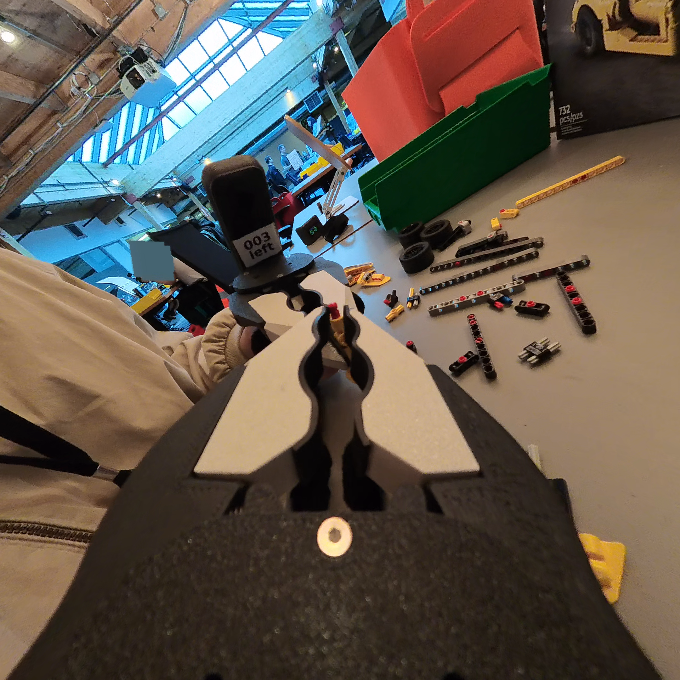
hey which is further back, point (251, 159) or point (409, 58)
a: point (409, 58) b: point (251, 159)
a: point (409, 58)
hey which is further back, point (437, 38) or point (619, 106)
a: point (437, 38) b: point (619, 106)
a: point (437, 38)
hey which is further back, point (550, 152) or point (235, 357)
a: point (550, 152) b: point (235, 357)
a: point (550, 152)
From where this photo was taken, how far away is point (647, 220)?
a: 154 mm b: 365 mm c: 237 mm
c: 237 mm
Distance, point (251, 159) to point (409, 58)?
a: 872 mm b: 579 mm
b: 579 mm
Not the pixel distance, the real one: how far is point (235, 357) from point (437, 38)?
a: 677 mm b: 1130 mm
a: 677 mm
